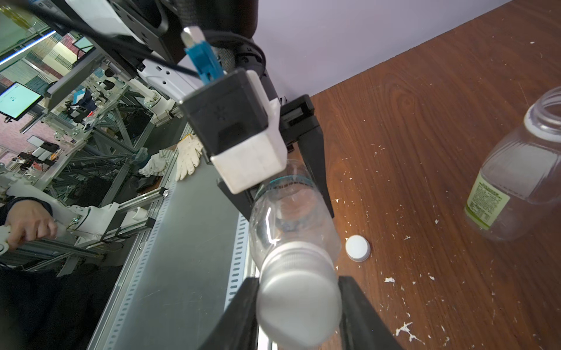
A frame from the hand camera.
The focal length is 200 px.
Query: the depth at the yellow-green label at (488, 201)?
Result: 222 mm.
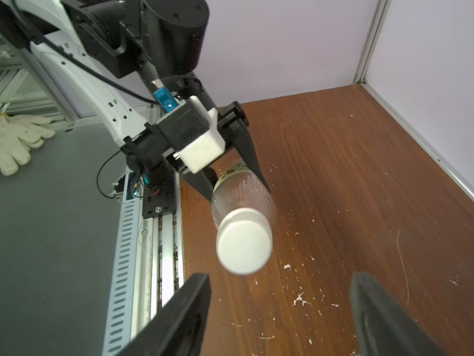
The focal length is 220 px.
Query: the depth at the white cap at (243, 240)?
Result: 155 mm.
